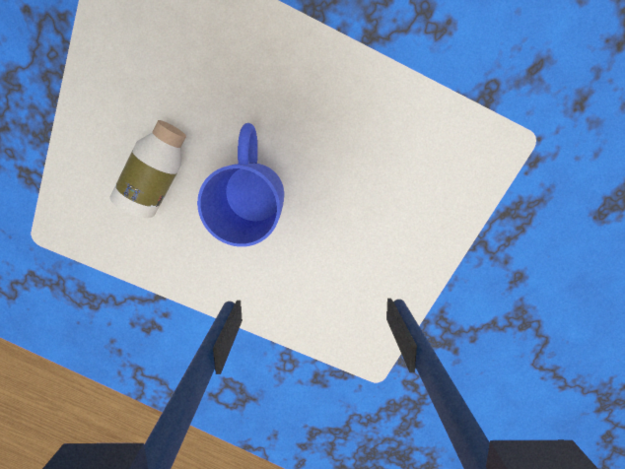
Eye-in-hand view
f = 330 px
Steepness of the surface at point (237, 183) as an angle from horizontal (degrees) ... 0
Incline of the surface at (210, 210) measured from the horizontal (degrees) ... 88
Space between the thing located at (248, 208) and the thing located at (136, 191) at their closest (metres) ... 0.045
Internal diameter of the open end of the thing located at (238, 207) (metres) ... 0.071
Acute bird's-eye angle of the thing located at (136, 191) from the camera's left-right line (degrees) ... 56
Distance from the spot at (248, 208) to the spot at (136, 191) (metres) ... 0.116
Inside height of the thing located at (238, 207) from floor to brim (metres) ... 0.072
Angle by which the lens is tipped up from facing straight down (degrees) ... 17
